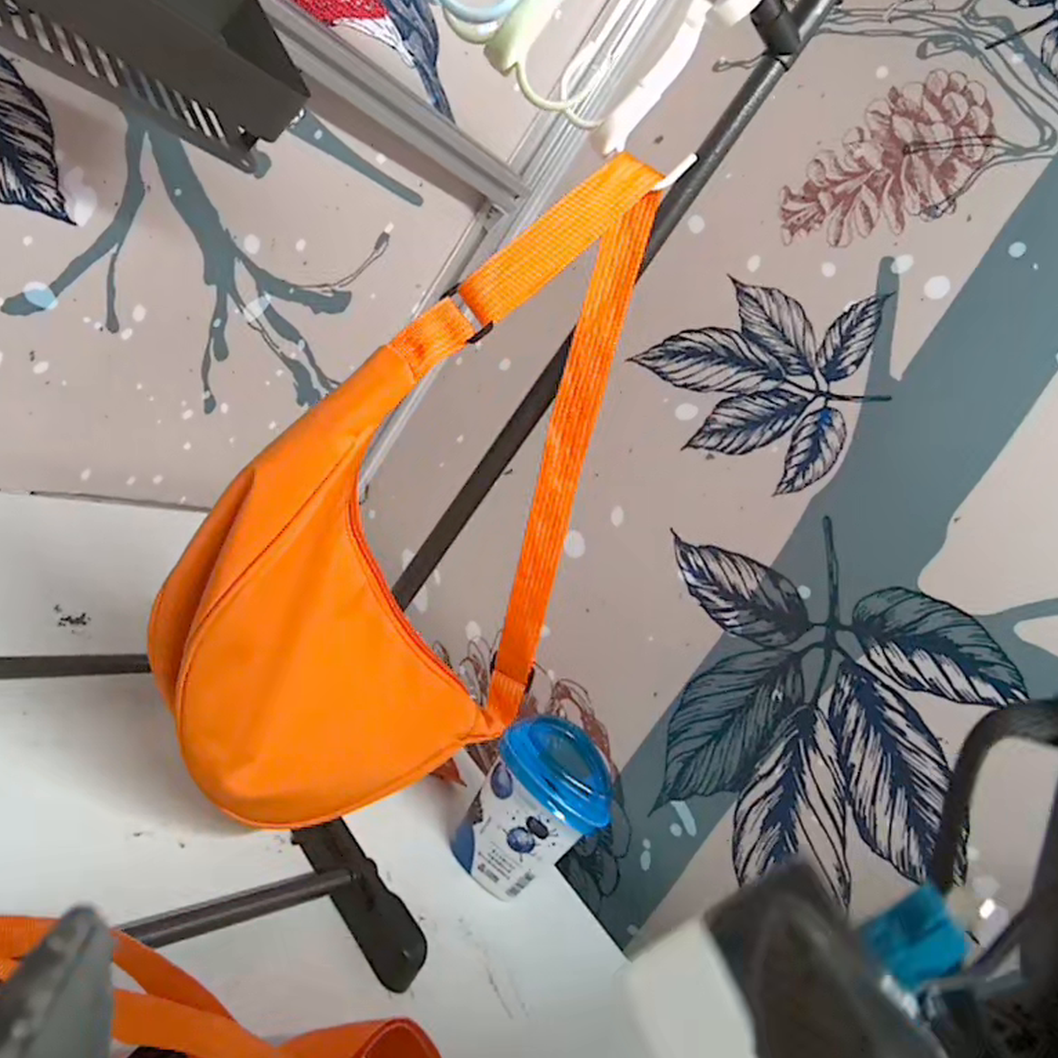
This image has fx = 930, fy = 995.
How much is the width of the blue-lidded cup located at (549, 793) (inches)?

The blue-lidded cup located at (549, 793) is roughly 3.1 inches across.

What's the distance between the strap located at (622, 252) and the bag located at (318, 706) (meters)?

The direct distance between the strap located at (622, 252) and the bag located at (318, 706) works out to 0.312 meters.

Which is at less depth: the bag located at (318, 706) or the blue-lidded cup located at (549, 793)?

Of the bag located at (318, 706) and the blue-lidded cup located at (549, 793), the one in front from the camera's view is the bag.

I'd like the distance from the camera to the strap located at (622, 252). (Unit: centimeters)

In this image, the depth of the strap located at (622, 252) is roughly 54.9 centimeters.

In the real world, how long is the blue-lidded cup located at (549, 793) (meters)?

From one end to the other, the blue-lidded cup located at (549, 793) is roughly 0.134 meters.

